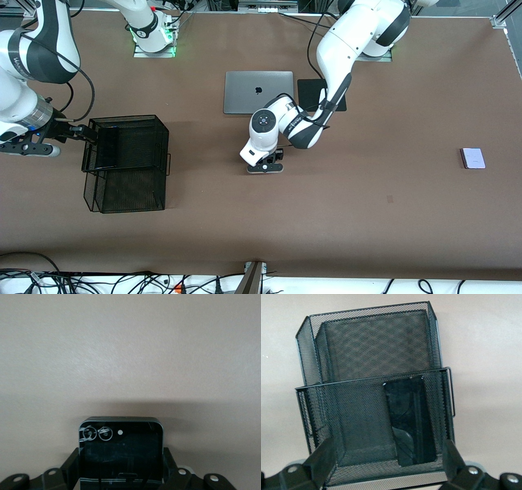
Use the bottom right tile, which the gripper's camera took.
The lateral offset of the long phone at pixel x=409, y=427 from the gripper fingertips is 2.3 cm to the right.
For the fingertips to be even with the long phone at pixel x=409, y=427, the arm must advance 14.6 cm.
